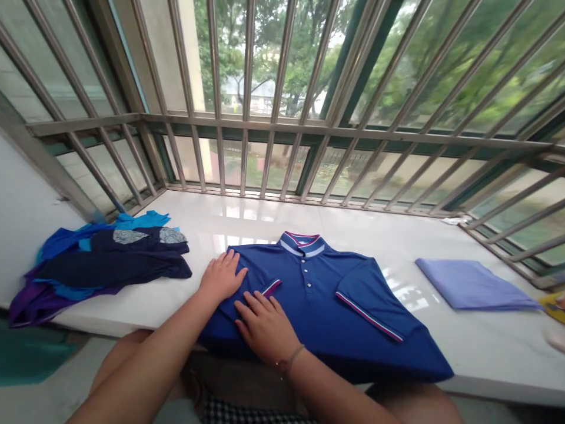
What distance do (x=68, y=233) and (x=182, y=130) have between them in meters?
0.657

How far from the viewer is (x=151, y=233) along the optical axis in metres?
0.555

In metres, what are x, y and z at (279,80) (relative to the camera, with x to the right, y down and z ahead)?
(-0.010, -0.512, 0.522)

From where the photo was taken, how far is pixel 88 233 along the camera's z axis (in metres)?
0.450

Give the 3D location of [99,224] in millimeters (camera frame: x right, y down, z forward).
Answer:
(-594, 55, 512)

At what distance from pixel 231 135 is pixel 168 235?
1.857 feet

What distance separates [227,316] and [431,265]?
0.648 metres

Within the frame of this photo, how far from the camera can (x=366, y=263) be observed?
0.654m

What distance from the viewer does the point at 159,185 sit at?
0.855m

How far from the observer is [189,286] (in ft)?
1.546

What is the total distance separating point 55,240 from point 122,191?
320mm

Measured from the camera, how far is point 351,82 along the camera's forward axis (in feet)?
1.808

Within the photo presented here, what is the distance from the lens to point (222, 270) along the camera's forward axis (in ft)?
1.664

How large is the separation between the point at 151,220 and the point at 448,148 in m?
1.149

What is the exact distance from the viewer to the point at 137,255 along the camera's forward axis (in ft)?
1.532

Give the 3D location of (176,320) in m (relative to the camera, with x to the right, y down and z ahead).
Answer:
(-0.210, 0.283, 0.344)

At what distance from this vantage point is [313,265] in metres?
0.615

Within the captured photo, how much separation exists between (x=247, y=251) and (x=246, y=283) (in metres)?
0.135
